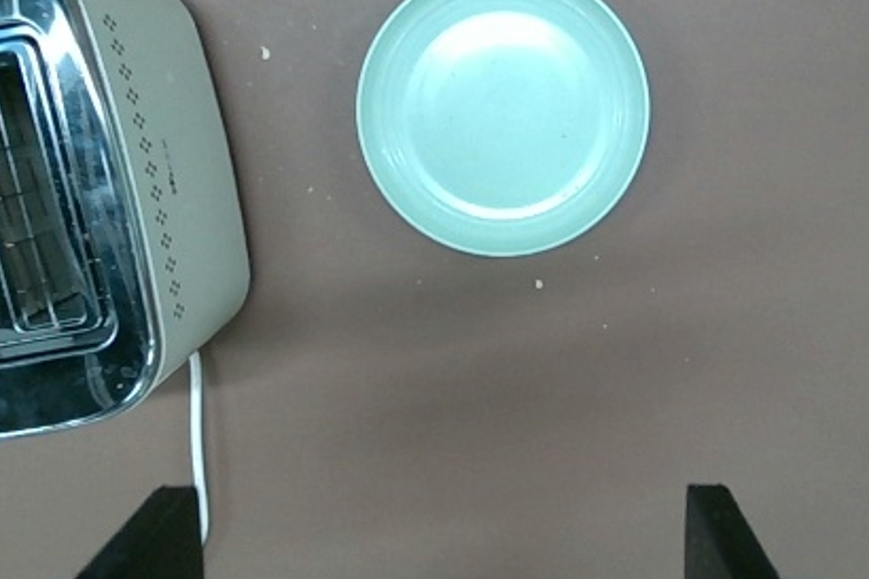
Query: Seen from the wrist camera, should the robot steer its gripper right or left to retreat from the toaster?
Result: right
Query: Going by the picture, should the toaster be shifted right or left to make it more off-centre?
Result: left
